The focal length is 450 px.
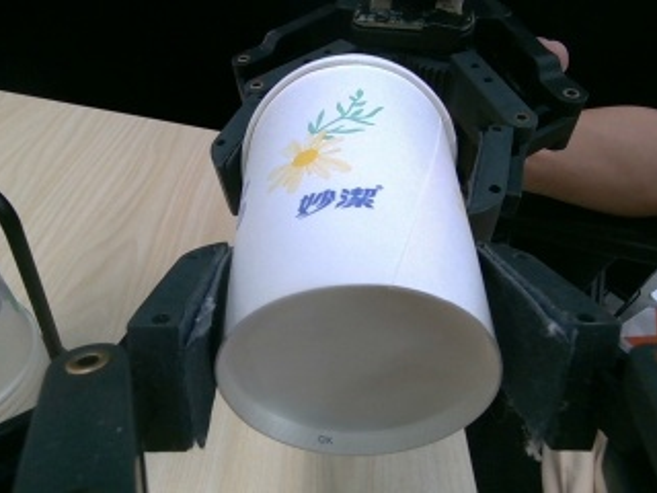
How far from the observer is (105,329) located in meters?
0.271

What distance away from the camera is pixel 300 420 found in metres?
0.088

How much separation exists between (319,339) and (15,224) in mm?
153

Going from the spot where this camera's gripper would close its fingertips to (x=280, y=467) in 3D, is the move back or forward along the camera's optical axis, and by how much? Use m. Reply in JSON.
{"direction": "forward", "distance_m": 0.120}

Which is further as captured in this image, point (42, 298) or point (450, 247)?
point (42, 298)

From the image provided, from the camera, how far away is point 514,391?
0.084 m

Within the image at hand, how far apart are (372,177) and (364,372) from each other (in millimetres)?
35

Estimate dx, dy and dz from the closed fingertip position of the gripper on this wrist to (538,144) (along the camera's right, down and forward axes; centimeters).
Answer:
(6.3, -4.0, 3.3)

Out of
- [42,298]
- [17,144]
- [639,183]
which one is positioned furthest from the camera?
[17,144]

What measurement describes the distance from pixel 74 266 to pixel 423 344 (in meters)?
0.298

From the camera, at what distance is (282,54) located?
18.2 centimetres

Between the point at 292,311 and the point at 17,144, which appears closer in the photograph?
the point at 292,311

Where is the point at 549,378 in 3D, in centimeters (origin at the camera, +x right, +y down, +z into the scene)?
(3.6, 2.2, 7.4)

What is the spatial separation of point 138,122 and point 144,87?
41.0 cm

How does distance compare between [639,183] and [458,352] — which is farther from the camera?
[639,183]

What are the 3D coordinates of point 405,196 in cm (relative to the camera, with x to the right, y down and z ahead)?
(1.3, -0.9, 7.9)

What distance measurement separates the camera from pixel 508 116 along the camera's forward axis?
0.140 m

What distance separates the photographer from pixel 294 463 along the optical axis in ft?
0.775

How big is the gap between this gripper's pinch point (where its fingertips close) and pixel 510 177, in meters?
0.058

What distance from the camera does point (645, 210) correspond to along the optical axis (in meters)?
0.369

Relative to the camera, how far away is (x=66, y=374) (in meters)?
0.062

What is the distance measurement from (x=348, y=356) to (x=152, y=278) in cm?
26.6

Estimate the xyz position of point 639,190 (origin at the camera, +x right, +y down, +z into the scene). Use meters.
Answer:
(0.242, -0.044, 0.355)

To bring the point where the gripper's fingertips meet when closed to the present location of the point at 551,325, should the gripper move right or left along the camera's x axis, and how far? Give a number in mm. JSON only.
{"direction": "right", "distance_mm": 31}

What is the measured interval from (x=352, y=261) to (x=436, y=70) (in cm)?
12.8

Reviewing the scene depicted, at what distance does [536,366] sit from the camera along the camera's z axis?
0.077 meters

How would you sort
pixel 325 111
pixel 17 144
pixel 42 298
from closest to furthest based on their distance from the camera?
pixel 325 111 < pixel 42 298 < pixel 17 144
